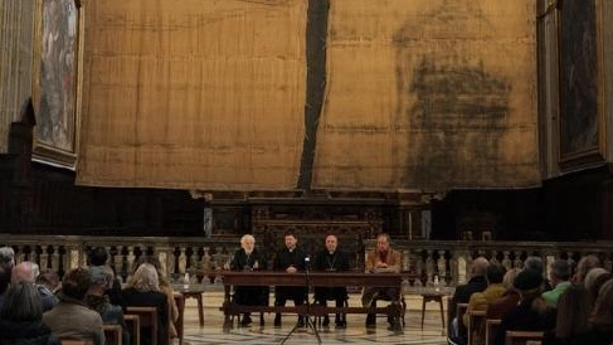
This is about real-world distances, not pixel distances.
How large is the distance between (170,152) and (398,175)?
155 inches

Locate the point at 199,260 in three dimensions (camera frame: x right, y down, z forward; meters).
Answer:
(-1.61, 1.31, 15.96)

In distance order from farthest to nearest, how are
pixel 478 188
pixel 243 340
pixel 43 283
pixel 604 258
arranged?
pixel 478 188 > pixel 604 258 > pixel 243 340 > pixel 43 283

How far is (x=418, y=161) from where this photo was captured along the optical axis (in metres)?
18.1

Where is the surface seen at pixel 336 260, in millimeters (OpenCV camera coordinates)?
(375, 1082, 13129)

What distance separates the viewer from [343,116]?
719 inches

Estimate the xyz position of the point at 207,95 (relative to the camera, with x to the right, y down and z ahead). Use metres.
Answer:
(-1.72, -1.35, 18.36)

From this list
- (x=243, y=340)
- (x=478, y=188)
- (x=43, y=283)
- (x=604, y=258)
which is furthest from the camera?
(x=478, y=188)

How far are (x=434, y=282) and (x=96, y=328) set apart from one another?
32.7 feet

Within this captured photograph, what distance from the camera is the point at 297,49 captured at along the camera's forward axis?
18315 mm

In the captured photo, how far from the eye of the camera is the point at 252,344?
11.3 meters

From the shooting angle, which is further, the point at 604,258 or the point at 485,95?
the point at 485,95

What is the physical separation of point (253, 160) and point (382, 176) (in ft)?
7.33

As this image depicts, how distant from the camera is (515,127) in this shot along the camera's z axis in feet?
58.9

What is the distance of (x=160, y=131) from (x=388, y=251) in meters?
6.51

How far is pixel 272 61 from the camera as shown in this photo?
1831 centimetres

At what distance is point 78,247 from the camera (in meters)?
15.0

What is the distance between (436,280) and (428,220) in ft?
12.4

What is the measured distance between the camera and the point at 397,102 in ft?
59.6

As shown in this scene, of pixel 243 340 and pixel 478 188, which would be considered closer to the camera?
pixel 243 340

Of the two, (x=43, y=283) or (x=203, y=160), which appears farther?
(x=203, y=160)

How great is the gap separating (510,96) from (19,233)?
27.4 ft

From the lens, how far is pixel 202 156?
722 inches
